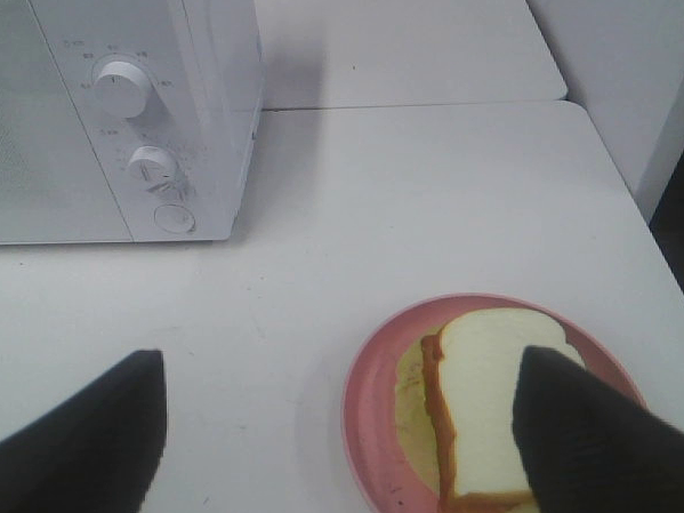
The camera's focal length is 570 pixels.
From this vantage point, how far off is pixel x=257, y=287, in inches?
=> 20.3 in
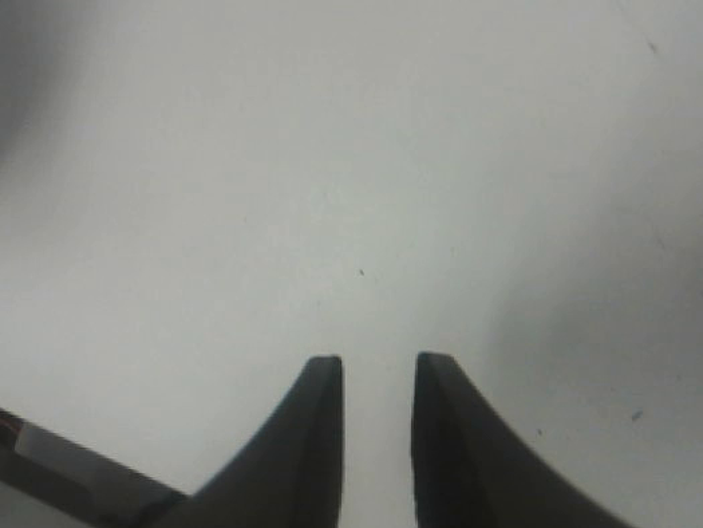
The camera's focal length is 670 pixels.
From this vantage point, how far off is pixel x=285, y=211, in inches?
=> 9.5 in
